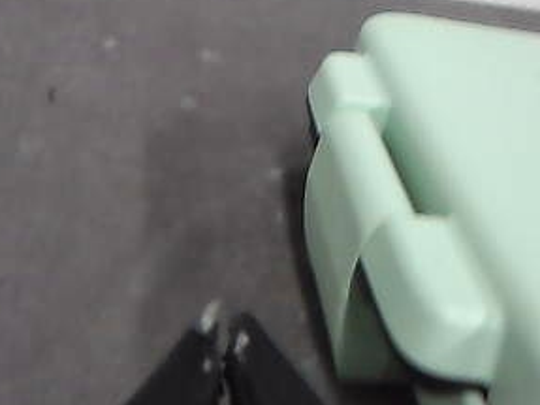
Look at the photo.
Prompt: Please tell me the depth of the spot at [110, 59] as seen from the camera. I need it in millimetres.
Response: Roughly 516 mm from the viewpoint.

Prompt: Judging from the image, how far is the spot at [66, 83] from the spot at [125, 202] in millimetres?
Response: Straight line: 118 mm.

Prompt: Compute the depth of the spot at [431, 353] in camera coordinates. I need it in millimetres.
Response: 245 mm, roughly.

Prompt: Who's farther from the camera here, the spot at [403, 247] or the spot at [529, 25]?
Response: The spot at [529, 25] is the more distant one.

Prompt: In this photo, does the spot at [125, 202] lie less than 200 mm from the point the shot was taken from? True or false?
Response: false

